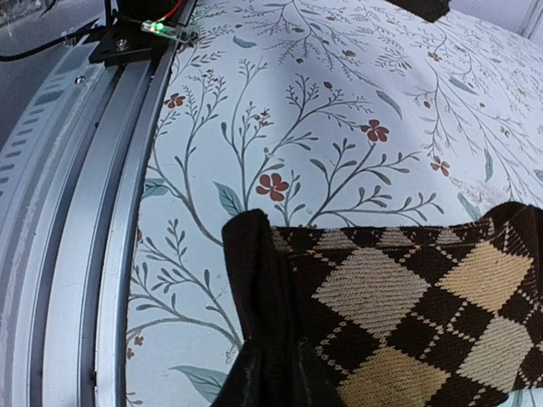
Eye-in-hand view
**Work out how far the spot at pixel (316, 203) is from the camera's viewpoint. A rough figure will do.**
About 5 in from the camera.

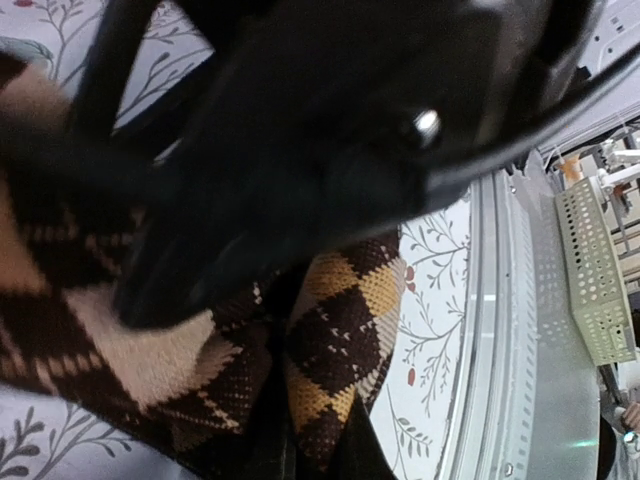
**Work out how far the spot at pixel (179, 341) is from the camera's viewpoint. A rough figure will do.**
About 3 in from the camera.

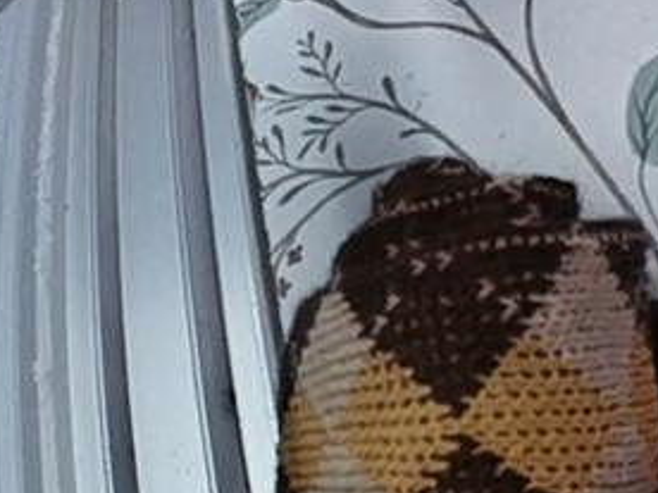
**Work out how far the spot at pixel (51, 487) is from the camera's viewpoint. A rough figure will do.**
About 7 in from the camera.

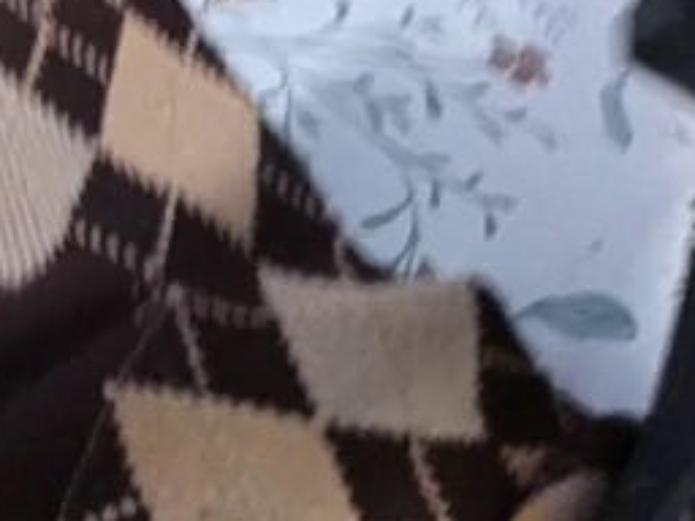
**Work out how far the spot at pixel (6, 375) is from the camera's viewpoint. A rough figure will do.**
About 5 in from the camera.

